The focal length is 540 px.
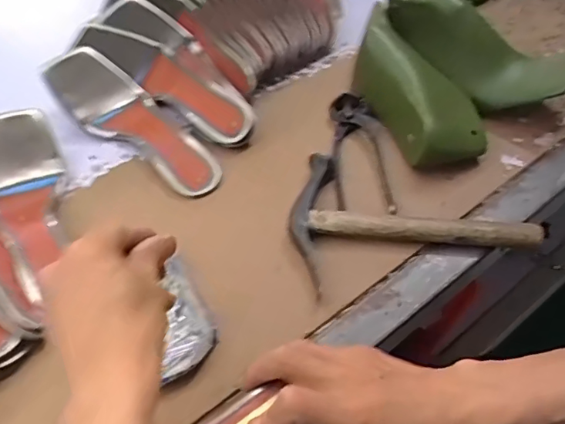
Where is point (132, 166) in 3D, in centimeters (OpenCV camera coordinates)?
(-15.9, -4.8, 58.5)

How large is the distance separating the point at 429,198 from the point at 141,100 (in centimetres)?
34.9

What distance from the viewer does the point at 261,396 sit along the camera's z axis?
34.9cm

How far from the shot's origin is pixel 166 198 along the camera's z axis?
0.555m

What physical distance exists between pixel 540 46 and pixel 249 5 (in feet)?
1.169

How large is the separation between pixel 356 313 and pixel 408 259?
7.2 centimetres

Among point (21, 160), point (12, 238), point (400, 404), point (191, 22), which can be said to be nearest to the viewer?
point (400, 404)

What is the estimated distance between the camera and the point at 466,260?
0.472m

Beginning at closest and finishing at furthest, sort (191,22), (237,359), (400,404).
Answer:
(400,404)
(237,359)
(191,22)

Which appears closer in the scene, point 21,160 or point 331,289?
point 331,289

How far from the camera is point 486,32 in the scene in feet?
2.065

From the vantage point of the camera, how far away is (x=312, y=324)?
1.488 feet

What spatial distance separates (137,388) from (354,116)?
0.395 m

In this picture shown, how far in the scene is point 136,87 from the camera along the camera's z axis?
642 mm

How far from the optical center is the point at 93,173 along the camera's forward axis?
0.594 metres

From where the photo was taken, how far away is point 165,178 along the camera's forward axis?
56.6cm

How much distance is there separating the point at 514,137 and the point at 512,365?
28.5 cm

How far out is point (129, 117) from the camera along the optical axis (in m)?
0.628

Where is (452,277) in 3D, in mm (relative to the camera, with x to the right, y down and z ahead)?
(147, 57, 462)

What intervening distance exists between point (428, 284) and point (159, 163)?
30.1cm

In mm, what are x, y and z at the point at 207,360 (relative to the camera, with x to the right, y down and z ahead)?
(-60, 120, 441)

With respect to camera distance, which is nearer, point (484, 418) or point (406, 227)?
point (484, 418)
